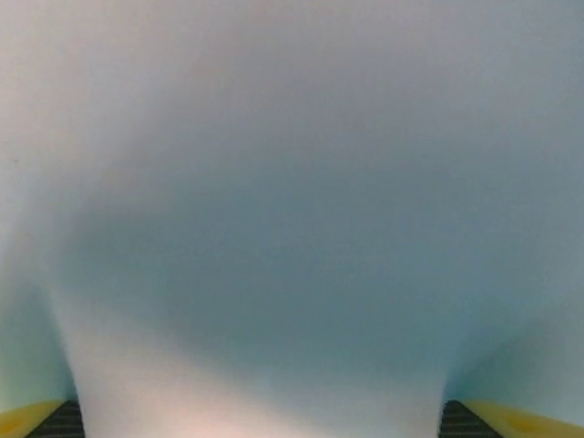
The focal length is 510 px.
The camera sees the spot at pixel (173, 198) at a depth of 3.1 inches.
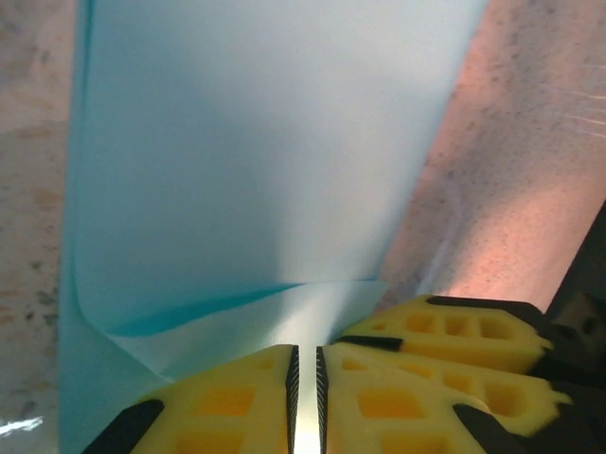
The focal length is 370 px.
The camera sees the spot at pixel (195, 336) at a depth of 3.2 inches.
